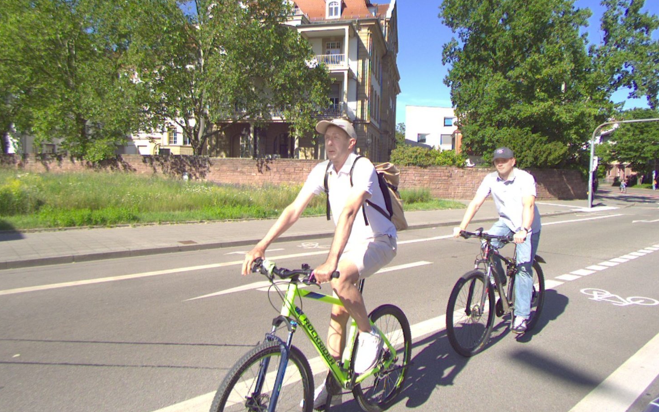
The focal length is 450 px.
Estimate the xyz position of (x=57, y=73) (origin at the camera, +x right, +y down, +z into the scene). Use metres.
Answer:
(-20.29, -9.49, 31.78)

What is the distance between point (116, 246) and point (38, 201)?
471 centimetres

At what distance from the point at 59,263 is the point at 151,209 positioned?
231 inches

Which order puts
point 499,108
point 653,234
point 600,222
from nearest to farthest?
point 653,234 < point 600,222 < point 499,108

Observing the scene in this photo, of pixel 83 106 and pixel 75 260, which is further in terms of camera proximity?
pixel 83 106

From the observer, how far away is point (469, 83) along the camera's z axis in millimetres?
40021

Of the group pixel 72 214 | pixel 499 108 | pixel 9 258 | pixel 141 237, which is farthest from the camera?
pixel 499 108

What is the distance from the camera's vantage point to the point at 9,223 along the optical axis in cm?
984

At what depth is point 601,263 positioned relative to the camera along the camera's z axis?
8828 millimetres

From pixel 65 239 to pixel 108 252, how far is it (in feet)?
5.10

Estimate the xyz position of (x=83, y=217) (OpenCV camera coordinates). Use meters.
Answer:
(-6.04, 0.26, 10.66)

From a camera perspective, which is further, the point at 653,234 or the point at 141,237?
the point at 653,234

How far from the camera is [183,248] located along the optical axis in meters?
9.27

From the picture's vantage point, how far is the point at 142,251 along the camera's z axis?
28.5ft

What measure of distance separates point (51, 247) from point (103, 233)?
1.70 meters

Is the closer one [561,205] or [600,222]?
[600,222]

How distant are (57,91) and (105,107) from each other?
760 centimetres

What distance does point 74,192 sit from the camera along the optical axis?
39.5ft

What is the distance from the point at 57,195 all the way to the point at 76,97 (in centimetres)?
2041

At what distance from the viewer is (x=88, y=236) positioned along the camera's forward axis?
373 inches

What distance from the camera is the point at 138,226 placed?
11223 mm

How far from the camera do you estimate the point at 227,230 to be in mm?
11279

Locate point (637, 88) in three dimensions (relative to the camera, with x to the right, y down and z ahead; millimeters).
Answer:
(21638, -8025, 32335)
